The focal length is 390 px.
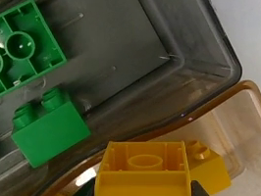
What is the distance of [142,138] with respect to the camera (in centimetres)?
16.6

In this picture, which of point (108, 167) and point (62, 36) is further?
point (62, 36)

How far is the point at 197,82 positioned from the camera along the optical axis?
0.596 ft

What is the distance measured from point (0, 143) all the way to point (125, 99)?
2.79 inches

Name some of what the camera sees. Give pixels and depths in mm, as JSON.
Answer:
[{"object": "smoky grey tray", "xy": [118, 23], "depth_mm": 211}, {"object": "yellow brick", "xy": [143, 190], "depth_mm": 121}]

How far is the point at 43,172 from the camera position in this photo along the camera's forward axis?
0.630 ft

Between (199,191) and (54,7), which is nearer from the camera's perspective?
(199,191)

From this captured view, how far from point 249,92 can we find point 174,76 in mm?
62

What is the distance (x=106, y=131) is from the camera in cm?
19.9

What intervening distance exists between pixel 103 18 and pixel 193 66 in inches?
2.12

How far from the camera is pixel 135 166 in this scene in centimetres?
13.9

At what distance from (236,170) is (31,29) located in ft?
0.48

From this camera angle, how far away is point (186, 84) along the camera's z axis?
0.19m

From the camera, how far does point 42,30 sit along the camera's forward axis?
0.607ft

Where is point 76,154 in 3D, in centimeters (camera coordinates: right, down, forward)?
(-2.6, 2.8, 18.9)

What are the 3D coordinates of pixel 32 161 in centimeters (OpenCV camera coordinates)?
(-4.5, 3.0, 18.0)

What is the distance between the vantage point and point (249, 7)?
22.4 centimetres

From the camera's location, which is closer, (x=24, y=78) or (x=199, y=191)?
(x=199, y=191)
